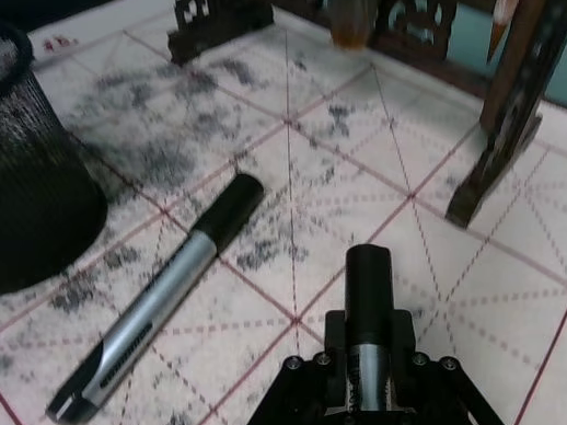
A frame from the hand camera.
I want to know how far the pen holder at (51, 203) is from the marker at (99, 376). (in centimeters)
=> Approx. 8.2 centimeters.
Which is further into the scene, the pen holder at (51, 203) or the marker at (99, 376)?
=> The pen holder.
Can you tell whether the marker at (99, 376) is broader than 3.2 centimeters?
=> No.
